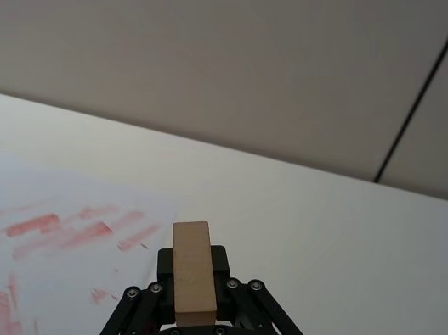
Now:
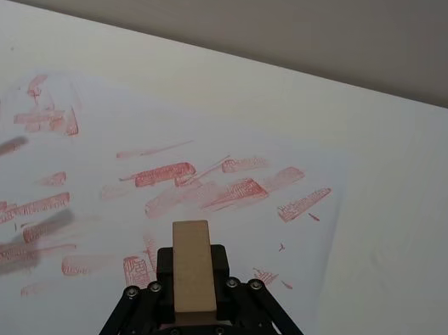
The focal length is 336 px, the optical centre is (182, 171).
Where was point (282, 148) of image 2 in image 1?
[129, 197]
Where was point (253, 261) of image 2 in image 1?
[93, 284]
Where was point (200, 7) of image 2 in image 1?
[75, 89]
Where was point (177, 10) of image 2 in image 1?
[59, 92]
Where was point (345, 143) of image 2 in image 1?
[177, 189]
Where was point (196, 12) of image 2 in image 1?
[74, 93]
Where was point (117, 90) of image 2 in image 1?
[2, 159]
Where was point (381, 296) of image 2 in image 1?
hidden
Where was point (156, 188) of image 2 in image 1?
[24, 236]
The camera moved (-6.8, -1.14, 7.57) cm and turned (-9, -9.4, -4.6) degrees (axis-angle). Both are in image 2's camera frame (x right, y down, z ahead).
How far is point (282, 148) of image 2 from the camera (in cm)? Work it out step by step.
Same point in image 1: (129, 197)
Lens distortion: small
With the camera's turn undone = (129, 197) rotated by (9, 9.4, 4.6) degrees = (185, 142)
Parallax in x = 185 − 282 = -97 px
Pixels from centre = 185 − 182 = 3 px
Depth = (focal length × move right − pixels from centre × move ahead) ÷ parallax = (336 × (-6.8) − 3 × 7.57) ÷ (-97) = (-2284.8 − 22.71) ÷ (-97) = -2307.51 ÷ (-97) = 23.8 cm
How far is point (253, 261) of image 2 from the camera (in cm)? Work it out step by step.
Same point in image 1: (93, 284)
Lens distortion: small
With the camera's turn undone = (93, 284) rotated by (9, 9.4, 4.6) degrees = (146, 220)
Parallax in x = 146 − 253 = -107 px
Pixels from centre = 146 − 182 = -36 px
Depth = (focal length × move right − pixels from centre × move ahead) ÷ parallax = (336 × (-6.8) − (-36) × 7.57) ÷ (-107) = (-2284.8 − (-272.52)) ÷ (-107) = -2012.28 ÷ (-107) = 18.8 cm
